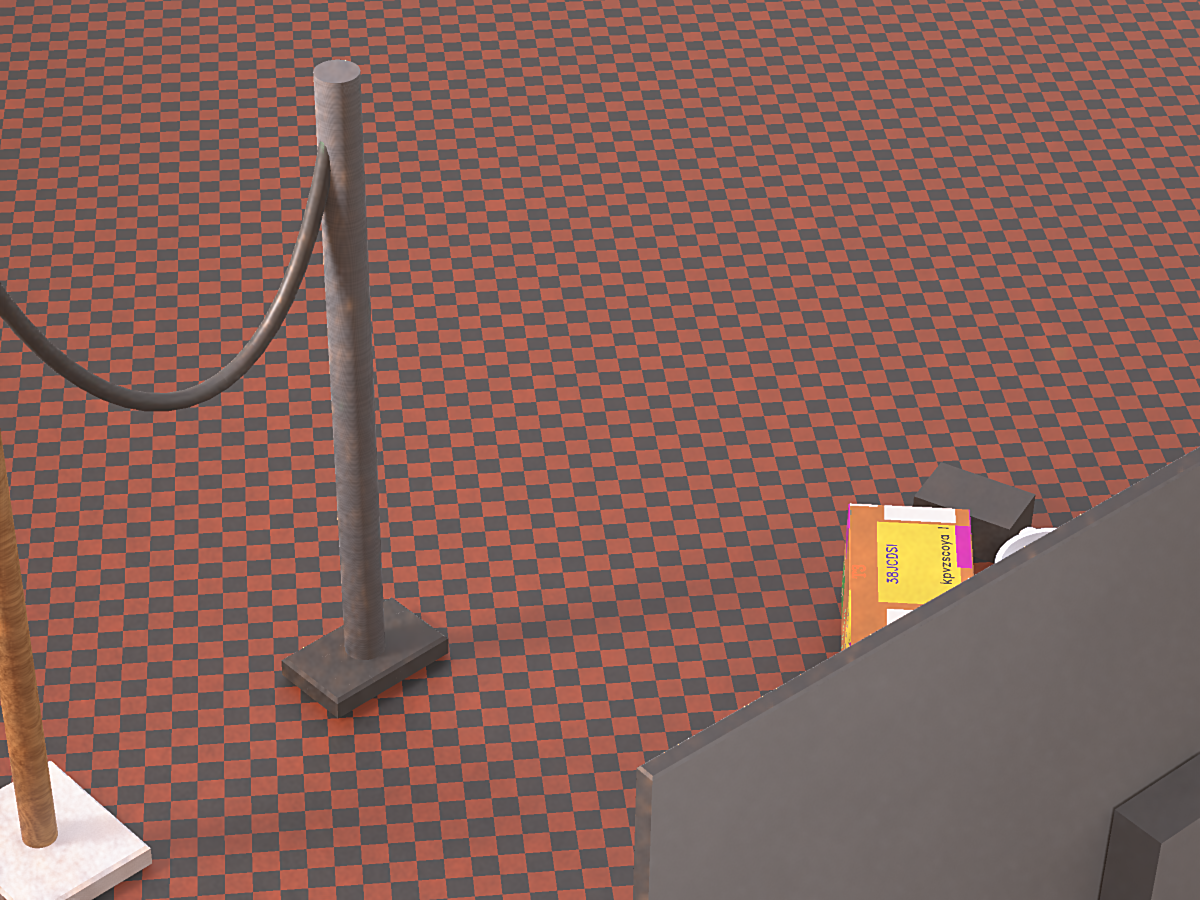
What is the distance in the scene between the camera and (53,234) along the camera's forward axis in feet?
6.58

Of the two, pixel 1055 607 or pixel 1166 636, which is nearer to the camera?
pixel 1055 607

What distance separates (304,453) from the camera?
5.926 feet

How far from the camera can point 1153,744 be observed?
116.0 cm

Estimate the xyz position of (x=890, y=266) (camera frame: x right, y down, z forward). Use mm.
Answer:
(202, -128, 1985)

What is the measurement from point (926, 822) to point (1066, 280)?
96.4cm

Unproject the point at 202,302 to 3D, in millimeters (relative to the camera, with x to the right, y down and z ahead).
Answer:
(-270, -100, 1939)

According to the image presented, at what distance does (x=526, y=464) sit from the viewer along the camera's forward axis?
1800mm

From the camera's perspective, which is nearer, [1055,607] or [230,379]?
[1055,607]

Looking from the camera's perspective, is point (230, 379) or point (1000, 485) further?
point (1000, 485)

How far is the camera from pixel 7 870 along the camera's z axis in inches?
58.76

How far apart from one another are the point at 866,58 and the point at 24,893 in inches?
41.00

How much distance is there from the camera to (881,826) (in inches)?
41.20

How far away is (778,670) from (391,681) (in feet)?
0.73

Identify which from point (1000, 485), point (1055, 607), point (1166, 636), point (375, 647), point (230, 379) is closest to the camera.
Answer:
point (1055, 607)

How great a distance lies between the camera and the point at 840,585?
1.71 m

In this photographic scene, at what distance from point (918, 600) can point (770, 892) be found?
59.3 cm

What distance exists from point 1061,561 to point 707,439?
0.79 metres

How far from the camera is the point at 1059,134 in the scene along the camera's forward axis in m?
2.13

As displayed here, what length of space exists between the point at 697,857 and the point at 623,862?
0.56m

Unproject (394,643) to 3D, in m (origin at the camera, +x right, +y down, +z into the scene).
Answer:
(-0.118, 0.111, 1.640)

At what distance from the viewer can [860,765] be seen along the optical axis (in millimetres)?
1015

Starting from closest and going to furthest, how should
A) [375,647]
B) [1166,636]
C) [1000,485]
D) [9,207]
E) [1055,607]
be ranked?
[1055,607] < [1166,636] < [375,647] < [1000,485] < [9,207]
